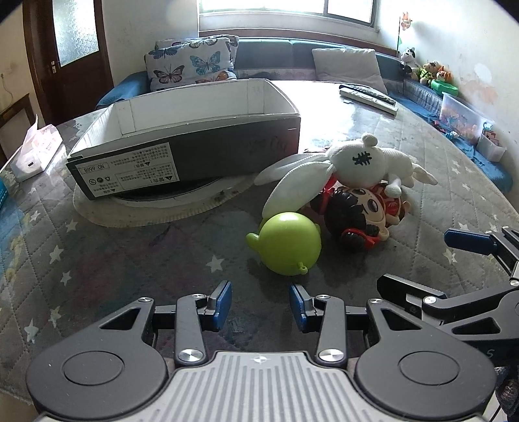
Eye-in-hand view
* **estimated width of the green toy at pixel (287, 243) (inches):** 1.9
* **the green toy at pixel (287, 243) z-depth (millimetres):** 171
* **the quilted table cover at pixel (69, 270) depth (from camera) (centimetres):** 19.7
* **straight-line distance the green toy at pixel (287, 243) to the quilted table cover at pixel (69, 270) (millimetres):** 230
